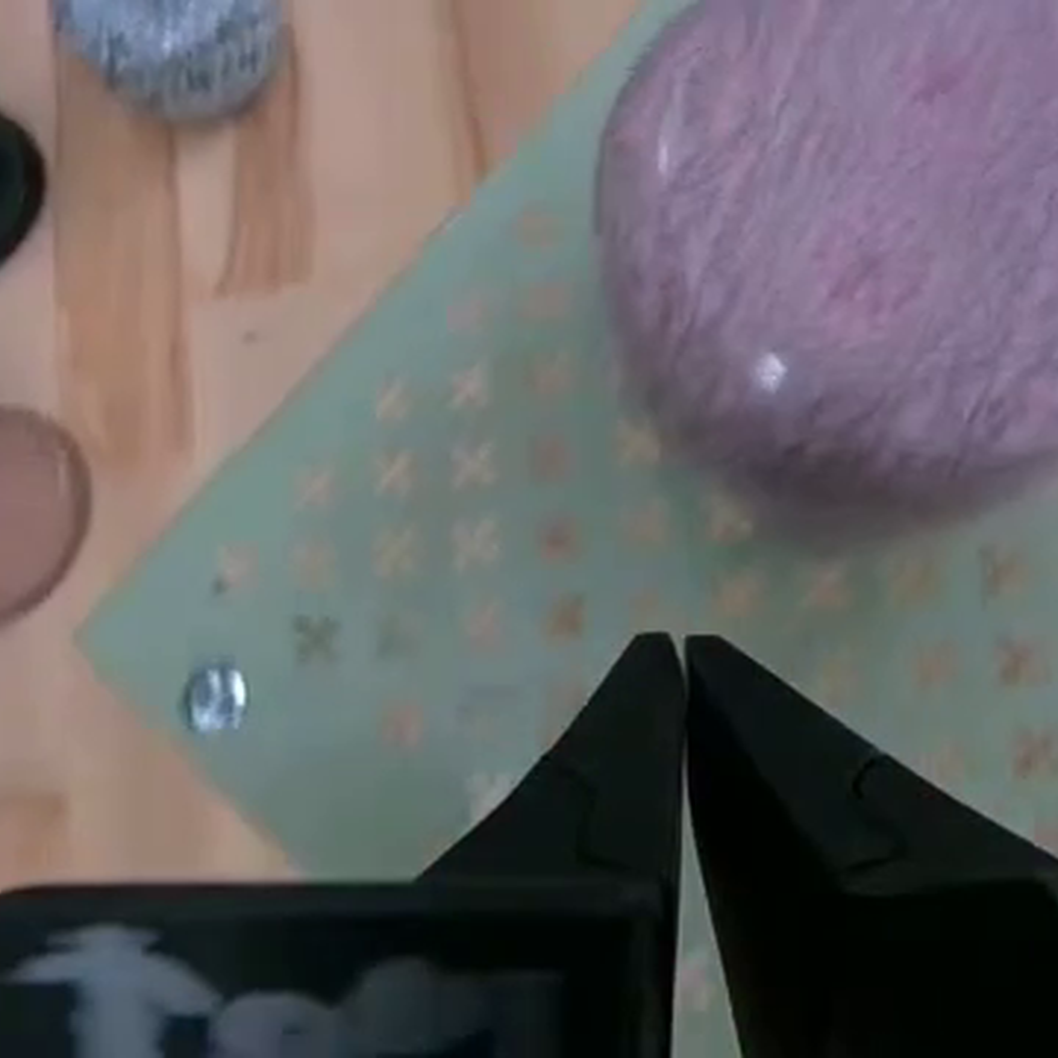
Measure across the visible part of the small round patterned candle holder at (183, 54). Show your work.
Real size ≈ 5.3 cm
Opposite edges: (89, 60), (277, 60)
Size in the image = 277 - 89 = 188 px
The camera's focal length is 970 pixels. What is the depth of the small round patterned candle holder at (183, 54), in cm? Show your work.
Distance = focal length * real size / size in the image = 970 * 5.3 / 188 = 27.3 cm
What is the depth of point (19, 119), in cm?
32.0
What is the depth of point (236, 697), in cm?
12.9
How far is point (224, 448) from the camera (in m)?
0.286
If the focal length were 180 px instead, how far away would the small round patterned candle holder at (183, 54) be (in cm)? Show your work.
Distance = focal length * real size / size in the image = 180 * 5.3 / 188 = 5.1 cm
